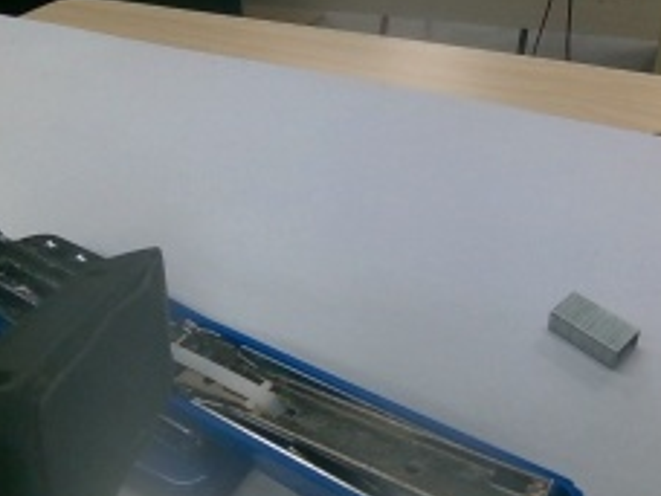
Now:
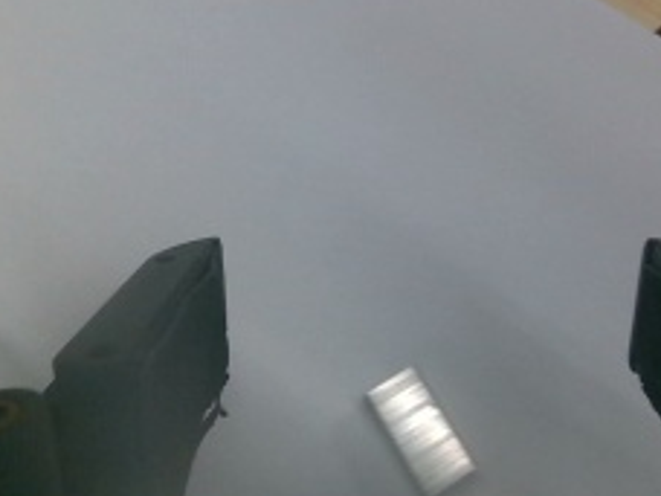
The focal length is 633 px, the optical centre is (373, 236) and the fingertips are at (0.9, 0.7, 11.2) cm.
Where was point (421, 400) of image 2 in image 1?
[589, 300]
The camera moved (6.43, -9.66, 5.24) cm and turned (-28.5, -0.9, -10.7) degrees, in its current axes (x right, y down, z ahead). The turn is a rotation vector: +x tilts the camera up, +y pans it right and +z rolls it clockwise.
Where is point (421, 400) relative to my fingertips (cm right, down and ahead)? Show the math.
In image 1: (589, 300)
Lens distortion: small
With the camera's turn undone = (589, 300) rotated by (28.5, 0.9, 10.7) degrees = (628, 17)
Disparity in y = 17 − 400 = -383 px
Pixels from centre = 17 − 236 = -219 px
Depth = (focal length × move down − pixels from centre × move ahead) ÷ disparity = (633 × (-9.66) − (-219) × 5.24) ÷ (-383) = (-6114.78 − (-1147.56)) ÷ (-383) = -4967.22 ÷ (-383) = 13.0 cm
Right of the camera = (x − centre x) × depth ÷ focal length = (421 − 373) × 13.0 ÷ 633 = 1.0 cm
Down from the camera = (y − centre y) × depth ÷ focal length = (400 − 236) × 13.0 ÷ 633 = 3.4 cm
Offset = (right, down, depth) − fingertips = (1.0, 3.4, 13.0) − (0.9, 0.7, 11.2) = (0.1, 2.7, 1.8) cm
Between the fingers? no
